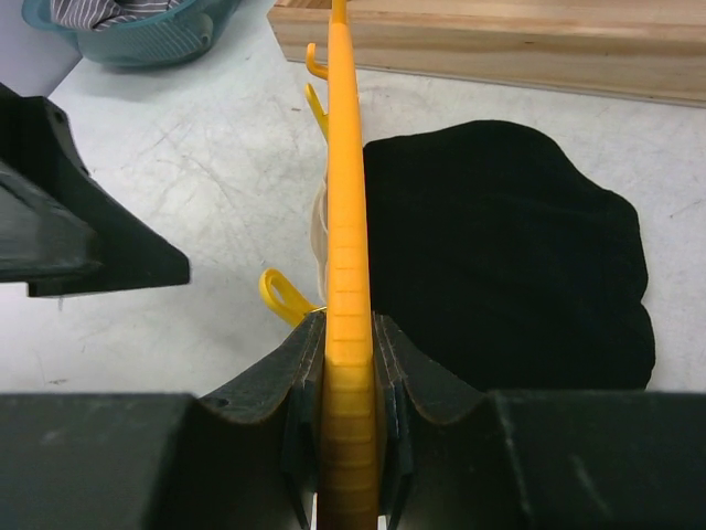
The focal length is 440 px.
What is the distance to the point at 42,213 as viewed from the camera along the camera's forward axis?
117 mm

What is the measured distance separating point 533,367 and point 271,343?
0.558ft

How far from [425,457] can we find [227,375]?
0.265m

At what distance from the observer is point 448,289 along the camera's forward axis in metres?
0.281

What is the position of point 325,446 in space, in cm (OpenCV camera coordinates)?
(-0.5, 4.0, 9.5)

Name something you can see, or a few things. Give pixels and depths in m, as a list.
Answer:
- black underwear [496, 254]: 0.282 m

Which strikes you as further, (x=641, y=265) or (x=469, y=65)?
(x=469, y=65)

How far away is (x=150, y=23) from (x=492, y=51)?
34.0 cm

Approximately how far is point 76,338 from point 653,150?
1.521ft

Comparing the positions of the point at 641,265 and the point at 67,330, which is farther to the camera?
the point at 67,330

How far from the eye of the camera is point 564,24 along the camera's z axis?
1.006ft

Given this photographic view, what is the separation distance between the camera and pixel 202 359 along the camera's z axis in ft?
1.035

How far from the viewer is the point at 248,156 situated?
16.05 inches

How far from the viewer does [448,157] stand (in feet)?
1.067

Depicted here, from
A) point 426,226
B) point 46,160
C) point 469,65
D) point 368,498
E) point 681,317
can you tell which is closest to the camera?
point 368,498

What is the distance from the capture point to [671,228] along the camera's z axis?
269 mm

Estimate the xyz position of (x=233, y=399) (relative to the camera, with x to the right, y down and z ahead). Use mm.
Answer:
(-20, 24, 76)

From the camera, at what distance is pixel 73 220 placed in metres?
0.120
